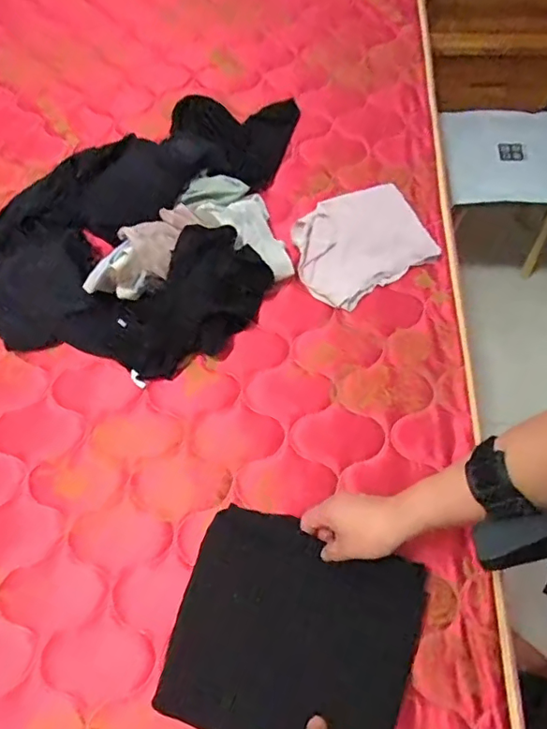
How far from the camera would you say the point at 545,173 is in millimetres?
1273

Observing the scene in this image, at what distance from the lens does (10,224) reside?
0.79m

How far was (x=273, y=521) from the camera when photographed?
60.8 centimetres

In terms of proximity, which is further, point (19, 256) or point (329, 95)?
point (329, 95)

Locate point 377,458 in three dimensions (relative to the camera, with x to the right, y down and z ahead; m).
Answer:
(0.131, 0.117, 0.666)

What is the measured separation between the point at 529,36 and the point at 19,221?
137.5cm

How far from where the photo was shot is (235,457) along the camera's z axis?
682 mm

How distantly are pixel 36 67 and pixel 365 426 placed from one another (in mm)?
905

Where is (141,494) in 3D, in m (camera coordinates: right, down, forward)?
(-0.157, 0.155, 0.650)

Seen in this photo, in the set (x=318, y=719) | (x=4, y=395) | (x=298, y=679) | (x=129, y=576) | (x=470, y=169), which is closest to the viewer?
(x=318, y=719)

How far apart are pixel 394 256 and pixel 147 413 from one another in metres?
0.42

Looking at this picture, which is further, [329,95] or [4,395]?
[329,95]

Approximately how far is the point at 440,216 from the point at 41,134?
68.5cm

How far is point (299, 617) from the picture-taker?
573mm

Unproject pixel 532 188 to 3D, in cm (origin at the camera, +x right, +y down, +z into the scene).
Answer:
(61.5, -41.7, 124.4)

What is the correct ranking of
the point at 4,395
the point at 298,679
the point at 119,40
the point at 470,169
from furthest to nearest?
the point at 470,169, the point at 119,40, the point at 4,395, the point at 298,679

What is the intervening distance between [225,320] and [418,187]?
0.40 meters

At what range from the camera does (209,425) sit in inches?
27.47

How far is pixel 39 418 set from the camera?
701mm

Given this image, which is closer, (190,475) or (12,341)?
(190,475)

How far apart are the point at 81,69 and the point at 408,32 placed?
642 millimetres

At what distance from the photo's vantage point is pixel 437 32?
1.37 metres

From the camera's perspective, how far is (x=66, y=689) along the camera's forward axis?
564mm
